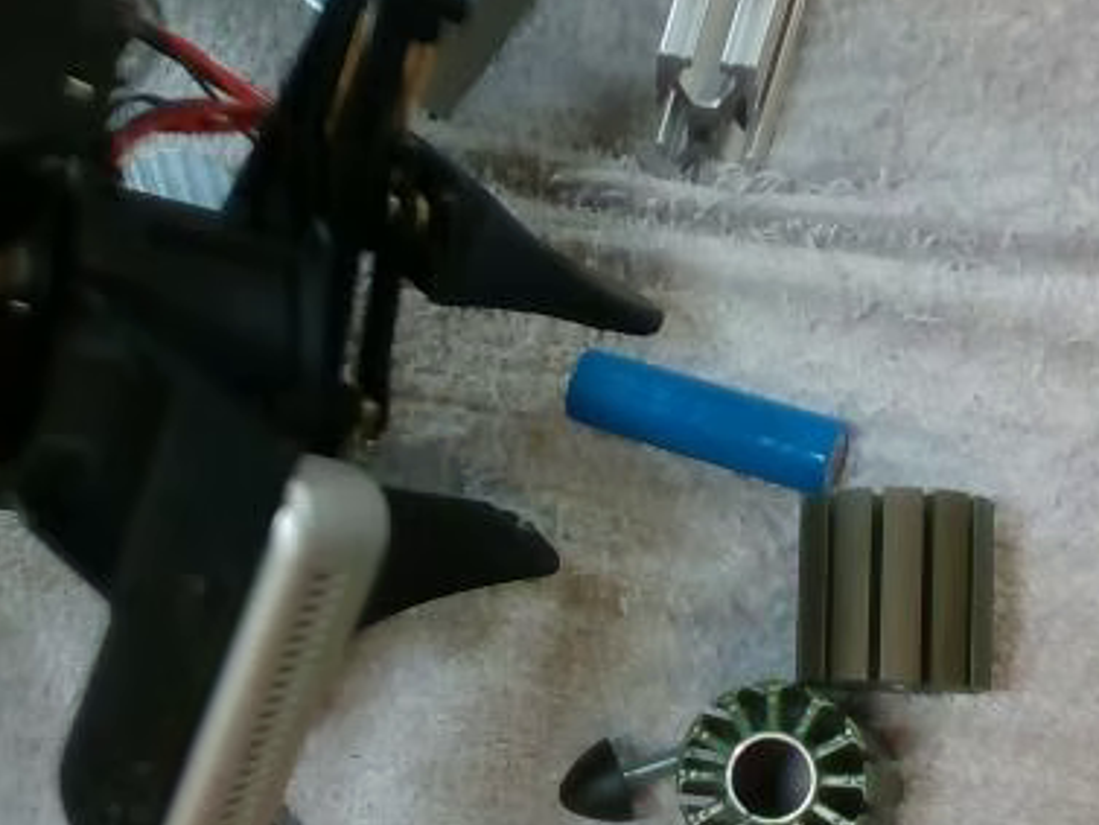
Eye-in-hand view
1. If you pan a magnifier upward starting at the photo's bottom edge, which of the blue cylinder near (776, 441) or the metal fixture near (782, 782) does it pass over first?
the metal fixture
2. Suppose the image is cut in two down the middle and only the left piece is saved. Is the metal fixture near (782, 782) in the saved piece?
no
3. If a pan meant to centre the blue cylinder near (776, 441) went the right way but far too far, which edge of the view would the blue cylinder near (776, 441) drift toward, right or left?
left
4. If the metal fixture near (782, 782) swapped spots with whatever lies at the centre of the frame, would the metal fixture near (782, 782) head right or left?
left
